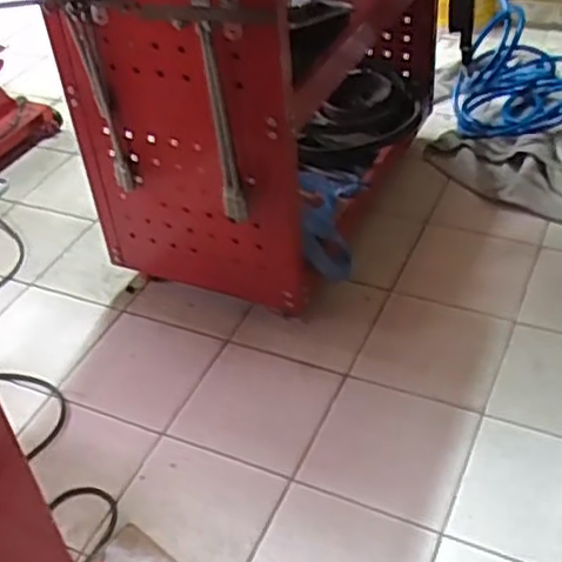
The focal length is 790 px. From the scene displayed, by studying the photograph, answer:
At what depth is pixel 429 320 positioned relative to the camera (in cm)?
131.3

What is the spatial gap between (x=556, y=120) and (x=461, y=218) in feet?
1.22

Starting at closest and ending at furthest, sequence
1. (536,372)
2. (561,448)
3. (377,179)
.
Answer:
1. (561,448)
2. (536,372)
3. (377,179)

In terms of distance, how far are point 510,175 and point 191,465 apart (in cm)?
88.2

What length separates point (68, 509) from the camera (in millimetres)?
1052

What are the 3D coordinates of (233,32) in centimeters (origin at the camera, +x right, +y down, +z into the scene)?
(-5.8, -29.9, 93.4)

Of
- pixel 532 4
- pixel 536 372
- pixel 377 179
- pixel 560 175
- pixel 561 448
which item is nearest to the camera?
pixel 561 448

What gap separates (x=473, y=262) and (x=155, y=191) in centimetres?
58.5

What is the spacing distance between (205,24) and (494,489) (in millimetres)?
690

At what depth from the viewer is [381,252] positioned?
1.49 metres

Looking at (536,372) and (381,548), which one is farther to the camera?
(536,372)

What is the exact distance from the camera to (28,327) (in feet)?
4.42

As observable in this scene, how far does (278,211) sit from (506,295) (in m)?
0.45

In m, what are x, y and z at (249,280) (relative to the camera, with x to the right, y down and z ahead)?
(-0.050, -0.001, 1.235)

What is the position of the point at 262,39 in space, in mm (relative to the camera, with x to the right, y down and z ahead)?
(-22, -289, 929)

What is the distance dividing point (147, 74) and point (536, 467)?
29.14 inches

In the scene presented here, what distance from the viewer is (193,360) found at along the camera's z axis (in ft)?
4.16

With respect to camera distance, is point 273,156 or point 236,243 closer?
point 273,156

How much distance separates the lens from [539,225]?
147.3 centimetres

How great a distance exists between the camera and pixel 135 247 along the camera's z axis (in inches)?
51.16

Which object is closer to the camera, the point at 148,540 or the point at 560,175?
the point at 148,540

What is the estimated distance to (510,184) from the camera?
1.55 metres

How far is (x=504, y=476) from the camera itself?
1.06 metres
